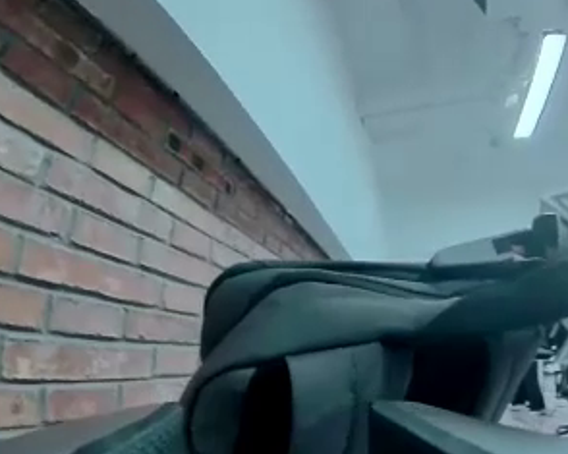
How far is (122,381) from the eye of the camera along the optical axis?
37.2 cm

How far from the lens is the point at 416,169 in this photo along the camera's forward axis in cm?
345.1

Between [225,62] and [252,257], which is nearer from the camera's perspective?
[225,62]

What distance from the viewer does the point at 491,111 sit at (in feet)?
7.782

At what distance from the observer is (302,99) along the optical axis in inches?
36.46

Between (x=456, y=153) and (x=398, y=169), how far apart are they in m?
0.710

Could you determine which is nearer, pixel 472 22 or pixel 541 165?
pixel 472 22

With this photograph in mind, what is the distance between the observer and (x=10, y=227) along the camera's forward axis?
0.890ft

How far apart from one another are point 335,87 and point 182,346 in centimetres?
153.9

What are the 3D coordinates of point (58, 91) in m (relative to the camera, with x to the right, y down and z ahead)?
(-0.317, -0.203, 0.344)

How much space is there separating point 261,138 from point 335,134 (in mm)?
839

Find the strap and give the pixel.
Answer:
(323,441)

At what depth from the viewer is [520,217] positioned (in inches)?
122.62

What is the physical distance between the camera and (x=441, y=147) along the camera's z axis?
303.0 centimetres

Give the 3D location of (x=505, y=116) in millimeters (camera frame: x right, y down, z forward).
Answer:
(2130, -1126, 2410)

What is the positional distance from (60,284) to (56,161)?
167 mm

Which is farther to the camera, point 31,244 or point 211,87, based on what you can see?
point 211,87

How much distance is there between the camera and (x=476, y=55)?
1.994 meters
